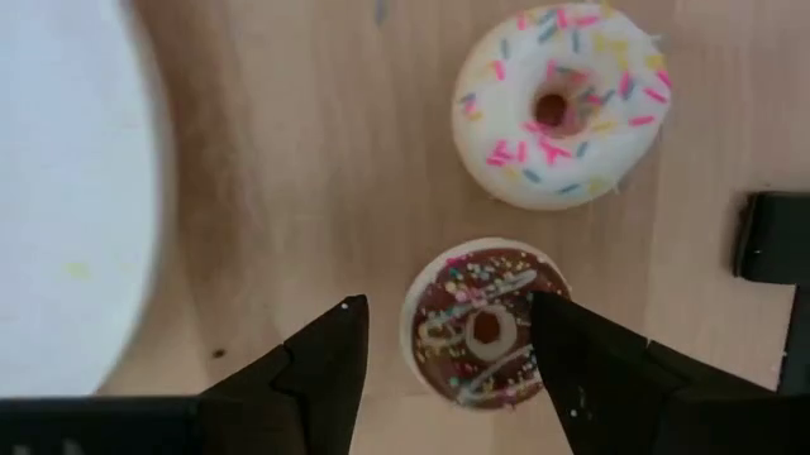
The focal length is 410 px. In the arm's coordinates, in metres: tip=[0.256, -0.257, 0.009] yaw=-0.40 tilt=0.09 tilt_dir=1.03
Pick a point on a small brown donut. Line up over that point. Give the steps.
Small brown donut: pixel (485, 331)
Going straight down, the gripper lands at: (446, 302)
Error right in the image ≈ 0.011 m
Error up in the image ≈ -0.007 m
Image right, in the arm's axes = (cos(yaw), sin(yaw)) = (cos(-0.40), sin(-0.40)) = (0.921, -0.389)
Image up, in the arm's axes = (-sin(yaw), cos(yaw)) = (0.389, 0.921)
Move = error right * image right + error up * image up = 0.011 * (0.921, -0.389) + (-0.007) * (0.389, 0.921) = (0.007, -0.011) m
Target = tip + move = (0.256, -0.257) + (0.007, -0.011) = (0.263, -0.268) m
Distance to move = sqrt(0.007^2 + (-0.011)^2) = 0.013 m
Lined up to begin with (within 0.02 m)? 0.013 < 0.02, so yes
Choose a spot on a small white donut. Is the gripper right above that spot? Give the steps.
Small white donut: pixel (556, 108)
Going straight down, the gripper lands at: (446, 302)
Error right in the image ≈ 0.029 m
Error up in the image ≈ 0.050 m
Image right, in the arm's axes = (cos(yaw), sin(yaw)) = (cos(-0.40), sin(-0.40)) = (0.921, -0.389)
Image up, in the arm's axes = (-sin(yaw), cos(yaw)) = (0.389, 0.921)
Move = error right * image right + error up * image up = 0.029 * (0.921, -0.389) + 0.050 * (0.389, 0.921) = (0.046, 0.035) m
Target = tip + move = (0.256, -0.257) + (0.046, 0.035) = (0.302, -0.222) m
Distance to move = sqrt(0.046^2 + 0.035^2) = 0.058 m
Lined up (within 0.02 m)? 0.058 >= 0.02, so no
